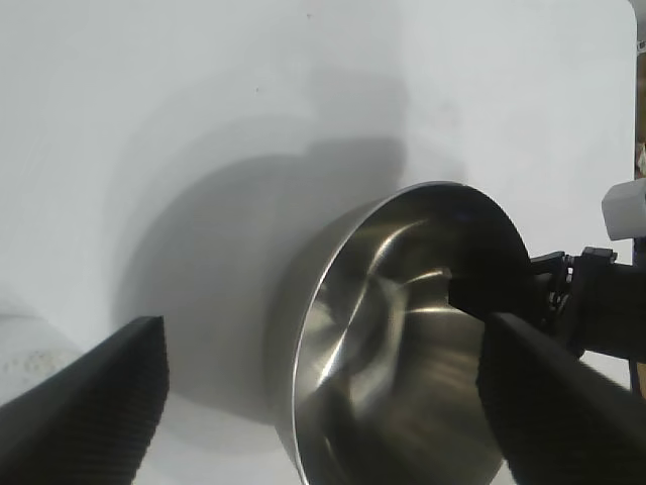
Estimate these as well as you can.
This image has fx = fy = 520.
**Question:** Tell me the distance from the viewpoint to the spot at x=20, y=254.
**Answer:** It's about 0.263 m away.

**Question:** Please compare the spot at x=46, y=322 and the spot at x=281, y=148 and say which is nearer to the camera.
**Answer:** That would be the spot at x=46, y=322.

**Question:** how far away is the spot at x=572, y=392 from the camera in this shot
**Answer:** I'd estimate 0.086 m.

